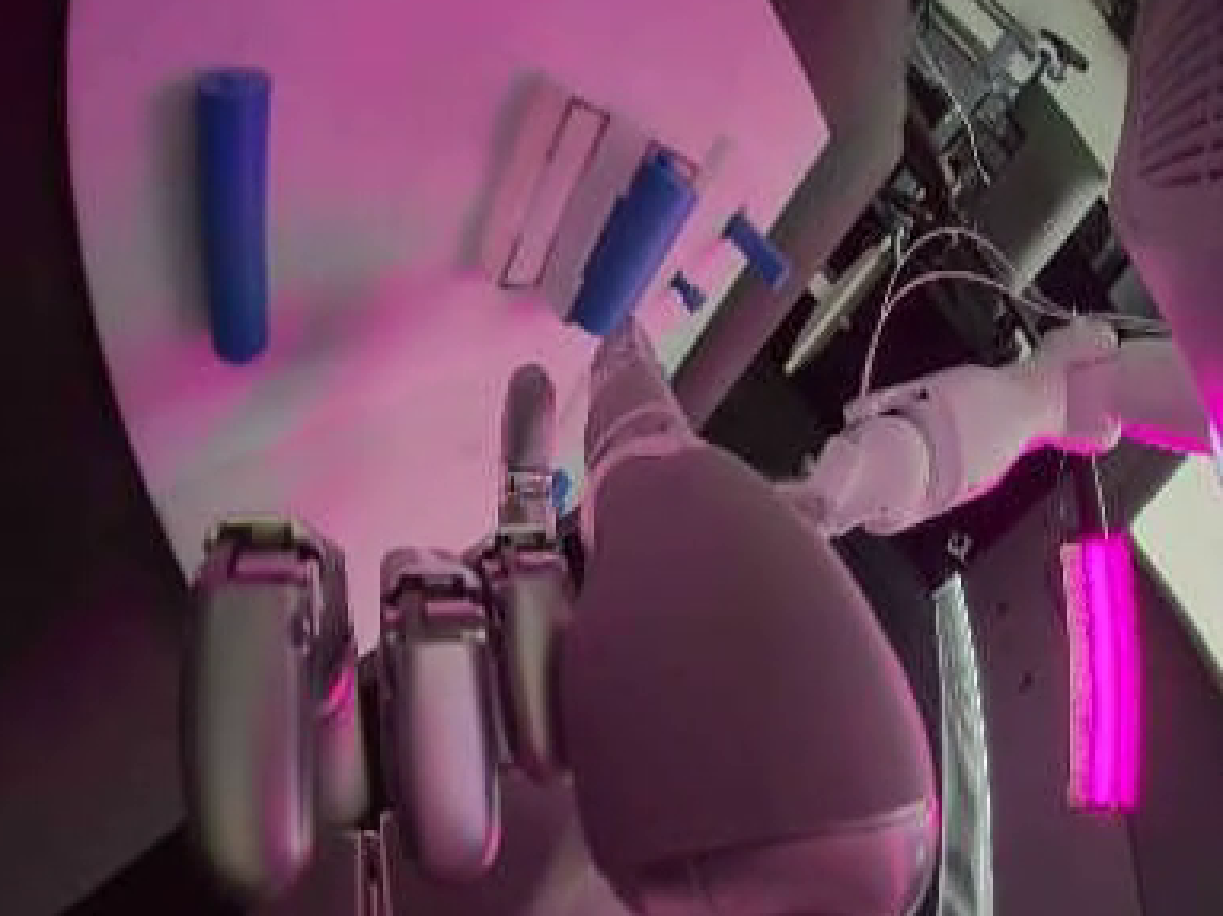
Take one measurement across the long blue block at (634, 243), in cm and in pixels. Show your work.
Physical span ≈ 2.4 cm
Edge pixels: (604, 227), (663, 260)
Span in pixels = √((663 − 604)² + (260 − 227)²) = 68 px
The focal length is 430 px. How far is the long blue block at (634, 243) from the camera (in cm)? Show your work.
Depth = focal length × physical span ÷ span in pixels = 430 × 2.4 ÷ 68 = 15.2 cm
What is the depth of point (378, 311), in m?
0.117
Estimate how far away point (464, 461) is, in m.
0.225
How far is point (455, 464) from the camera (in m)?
0.219
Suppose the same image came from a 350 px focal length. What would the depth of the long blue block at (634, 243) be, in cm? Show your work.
Depth = focal length × physical span ÷ span in pixels = 350 × 2.4 ÷ 68 = 12.4 cm
